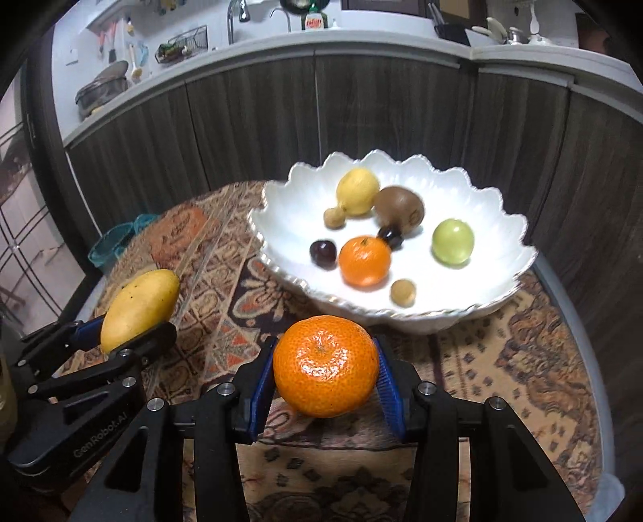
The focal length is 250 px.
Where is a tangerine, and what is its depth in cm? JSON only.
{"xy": [326, 366], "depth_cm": 8.7}
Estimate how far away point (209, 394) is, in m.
0.07
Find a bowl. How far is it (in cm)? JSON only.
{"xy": [482, 201], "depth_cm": 25.1}
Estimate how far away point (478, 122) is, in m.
0.47
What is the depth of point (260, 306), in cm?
22.4
